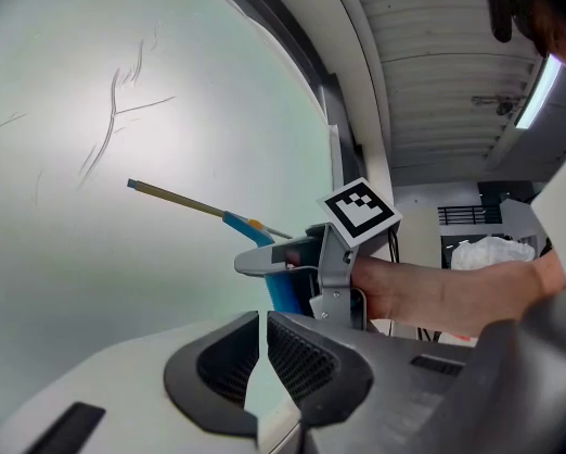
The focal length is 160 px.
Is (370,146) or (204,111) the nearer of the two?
(204,111)

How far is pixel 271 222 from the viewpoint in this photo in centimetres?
34.3

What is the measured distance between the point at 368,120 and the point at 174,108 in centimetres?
176.9

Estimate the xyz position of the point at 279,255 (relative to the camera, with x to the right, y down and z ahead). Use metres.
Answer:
(-0.004, 0.031, 0.177)

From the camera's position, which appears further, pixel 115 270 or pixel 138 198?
pixel 138 198

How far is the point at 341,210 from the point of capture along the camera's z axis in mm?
163

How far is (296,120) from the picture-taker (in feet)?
1.63

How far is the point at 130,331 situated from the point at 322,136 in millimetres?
913

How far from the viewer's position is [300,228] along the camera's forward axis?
0.46 meters

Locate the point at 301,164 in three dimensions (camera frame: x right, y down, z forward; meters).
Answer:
(0.061, -0.195, 0.497)

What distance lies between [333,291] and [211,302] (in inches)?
6.62

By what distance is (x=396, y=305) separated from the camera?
14.3 centimetres

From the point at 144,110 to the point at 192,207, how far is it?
142mm

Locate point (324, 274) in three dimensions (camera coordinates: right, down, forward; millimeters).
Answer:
(39, 43, 147)

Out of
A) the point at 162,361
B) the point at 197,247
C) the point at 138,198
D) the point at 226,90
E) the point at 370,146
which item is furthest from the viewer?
the point at 370,146

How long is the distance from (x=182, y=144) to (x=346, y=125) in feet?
3.20

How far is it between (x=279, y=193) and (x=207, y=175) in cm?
18.7

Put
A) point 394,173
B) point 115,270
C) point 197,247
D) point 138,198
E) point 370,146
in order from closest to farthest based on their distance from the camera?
point 115,270 → point 138,198 → point 197,247 → point 370,146 → point 394,173

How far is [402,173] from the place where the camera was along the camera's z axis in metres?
2.51

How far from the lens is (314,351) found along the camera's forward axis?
6.3cm

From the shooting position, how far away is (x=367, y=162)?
5.533 ft

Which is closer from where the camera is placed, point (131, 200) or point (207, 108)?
point (131, 200)

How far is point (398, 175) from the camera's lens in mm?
2555
